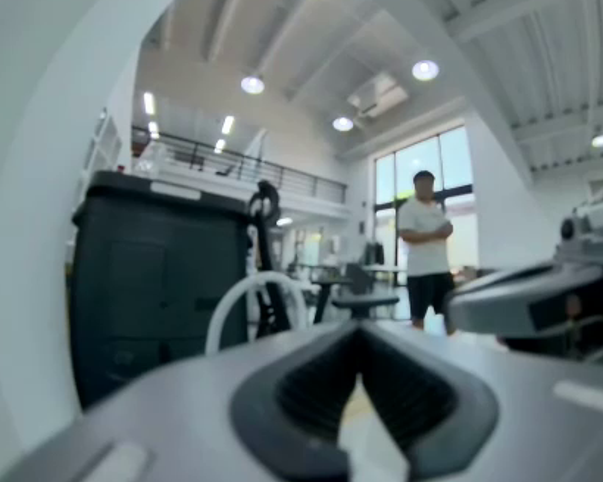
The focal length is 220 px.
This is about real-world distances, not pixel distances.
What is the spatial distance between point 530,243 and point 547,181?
117.3cm

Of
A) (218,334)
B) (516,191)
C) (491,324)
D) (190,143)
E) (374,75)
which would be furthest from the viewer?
(190,143)

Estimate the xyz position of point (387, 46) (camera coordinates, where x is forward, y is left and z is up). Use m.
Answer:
(3.180, -1.544, 3.922)

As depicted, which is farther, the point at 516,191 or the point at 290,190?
the point at 290,190

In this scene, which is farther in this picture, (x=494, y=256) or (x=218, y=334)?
(x=494, y=256)

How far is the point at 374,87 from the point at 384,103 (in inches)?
28.59

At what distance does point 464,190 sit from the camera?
384.5 centimetres

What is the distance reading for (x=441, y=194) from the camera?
4.317 m

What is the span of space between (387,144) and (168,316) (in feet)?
21.050

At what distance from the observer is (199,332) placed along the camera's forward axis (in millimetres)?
634

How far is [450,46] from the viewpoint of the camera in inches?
36.28

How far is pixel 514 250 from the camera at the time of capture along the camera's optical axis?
2.757m

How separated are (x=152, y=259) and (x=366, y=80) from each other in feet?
18.502

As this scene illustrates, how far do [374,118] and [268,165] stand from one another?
326.4cm

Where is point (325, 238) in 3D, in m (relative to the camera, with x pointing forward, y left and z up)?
(6.714, -0.724, 0.060)

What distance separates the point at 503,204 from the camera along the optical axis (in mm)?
2919

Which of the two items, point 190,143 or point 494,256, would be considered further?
point 190,143

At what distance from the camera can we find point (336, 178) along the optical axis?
22.072 ft

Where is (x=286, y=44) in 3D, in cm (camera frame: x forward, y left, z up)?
(373.1, 55.3, 414.6)

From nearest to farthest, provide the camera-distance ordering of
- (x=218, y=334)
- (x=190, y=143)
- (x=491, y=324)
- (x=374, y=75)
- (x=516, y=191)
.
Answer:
(x=491, y=324)
(x=218, y=334)
(x=516, y=191)
(x=374, y=75)
(x=190, y=143)

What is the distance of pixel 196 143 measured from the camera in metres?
4.838

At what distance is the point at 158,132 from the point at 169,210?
5.495 metres

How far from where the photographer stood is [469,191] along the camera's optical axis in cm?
373.8
